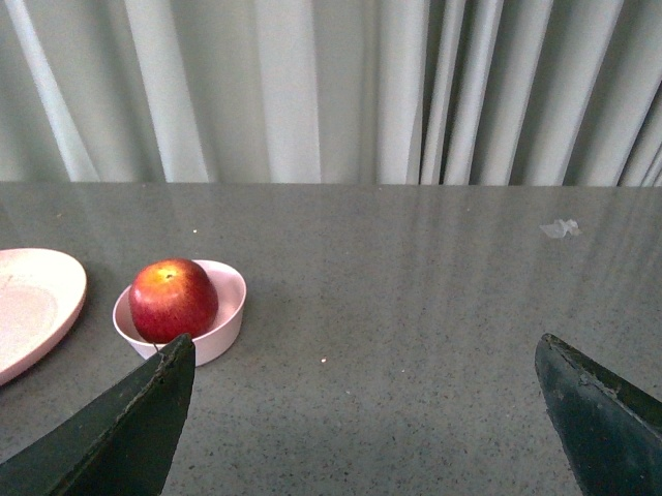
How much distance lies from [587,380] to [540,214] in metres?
0.593

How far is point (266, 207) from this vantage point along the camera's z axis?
2.059 ft

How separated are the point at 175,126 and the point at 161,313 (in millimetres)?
411

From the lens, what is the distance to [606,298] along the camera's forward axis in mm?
445

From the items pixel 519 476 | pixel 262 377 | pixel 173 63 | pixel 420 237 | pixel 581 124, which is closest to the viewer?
pixel 519 476

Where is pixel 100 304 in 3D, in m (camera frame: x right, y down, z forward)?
(-0.247, 0.055, 0.438)

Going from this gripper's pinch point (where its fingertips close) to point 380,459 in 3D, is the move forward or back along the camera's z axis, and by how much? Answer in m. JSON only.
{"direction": "forward", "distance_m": 0.195}

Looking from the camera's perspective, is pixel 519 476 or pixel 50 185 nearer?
pixel 519 476

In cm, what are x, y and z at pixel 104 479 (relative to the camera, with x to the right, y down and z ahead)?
(-3.7, 3.7, 6.7)

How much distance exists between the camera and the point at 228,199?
0.648 m

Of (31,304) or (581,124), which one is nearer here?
(31,304)

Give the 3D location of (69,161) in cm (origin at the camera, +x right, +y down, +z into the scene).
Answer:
(-44.7, -15.6, 69.8)

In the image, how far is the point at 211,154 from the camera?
69.0cm

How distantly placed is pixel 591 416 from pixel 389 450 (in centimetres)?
24.7

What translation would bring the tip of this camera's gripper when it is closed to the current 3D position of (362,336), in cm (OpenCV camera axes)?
(2.2, 5.8, 29.8)

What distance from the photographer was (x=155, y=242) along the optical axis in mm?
545

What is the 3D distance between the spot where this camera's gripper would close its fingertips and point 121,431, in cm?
5.4

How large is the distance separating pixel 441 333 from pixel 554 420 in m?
0.316

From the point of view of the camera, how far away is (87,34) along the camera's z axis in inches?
23.11

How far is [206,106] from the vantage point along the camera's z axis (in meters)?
0.646

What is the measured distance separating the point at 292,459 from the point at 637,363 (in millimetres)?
318

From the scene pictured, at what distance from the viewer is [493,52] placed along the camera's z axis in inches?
22.57

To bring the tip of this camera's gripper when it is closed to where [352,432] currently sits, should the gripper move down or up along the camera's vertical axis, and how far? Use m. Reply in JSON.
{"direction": "down", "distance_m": 0.115}

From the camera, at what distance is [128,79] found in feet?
2.103

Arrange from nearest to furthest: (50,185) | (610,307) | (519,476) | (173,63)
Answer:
1. (519,476)
2. (610,307)
3. (173,63)
4. (50,185)

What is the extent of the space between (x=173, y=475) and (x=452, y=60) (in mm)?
581

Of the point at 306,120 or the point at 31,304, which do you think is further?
the point at 306,120
